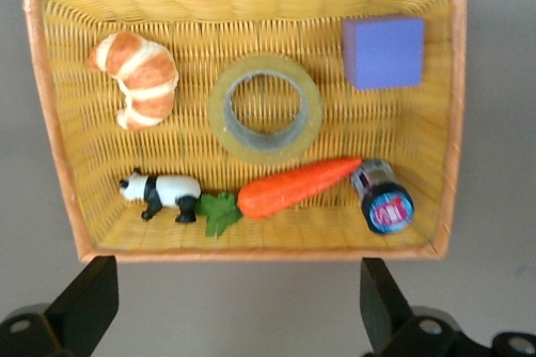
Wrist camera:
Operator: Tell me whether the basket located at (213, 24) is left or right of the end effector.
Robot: The basket located at (213, 24)? left.
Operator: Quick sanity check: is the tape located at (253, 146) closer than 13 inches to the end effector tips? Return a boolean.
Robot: true
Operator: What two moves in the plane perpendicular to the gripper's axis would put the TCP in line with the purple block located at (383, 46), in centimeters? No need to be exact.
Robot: To line the gripper up with the purple block located at (383, 46) in its own frame, it should move 12 centimeters to the right and 11 centimeters up.
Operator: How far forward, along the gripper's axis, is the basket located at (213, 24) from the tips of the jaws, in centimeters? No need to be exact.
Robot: Looks like 28 centimeters.
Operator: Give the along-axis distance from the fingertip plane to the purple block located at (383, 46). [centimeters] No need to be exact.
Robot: Approximately 22 centimeters.
